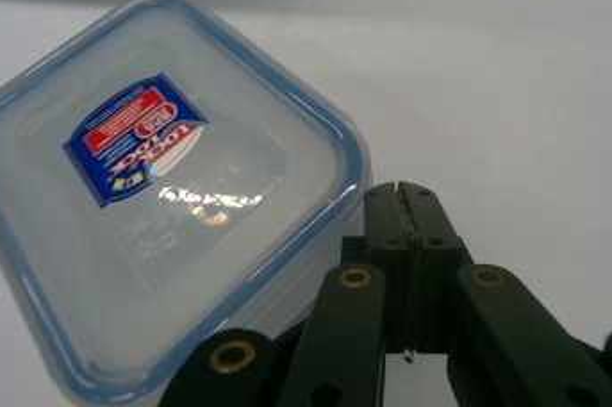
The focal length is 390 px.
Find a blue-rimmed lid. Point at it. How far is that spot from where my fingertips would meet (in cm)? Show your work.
Where the fingertips would meet: at (394, 215), depth ≈ 11.2 cm
Blue-rimmed lid: at (179, 166), depth ≈ 17.1 cm
Ahead = object depth - fingertip depth = 17.1 - 11.2 = 5.9 cm
Right of the fingertips ≈ -9.0 cm
Down from the fingertips ≈ -1.8 cm
Total distance = √(ahead² + right² + down²) = √(5.9² + (-9.0)² + (-1.8)²) = 10.9 cm
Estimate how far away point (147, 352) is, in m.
0.132
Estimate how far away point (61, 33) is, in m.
0.229
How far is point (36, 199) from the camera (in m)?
0.178
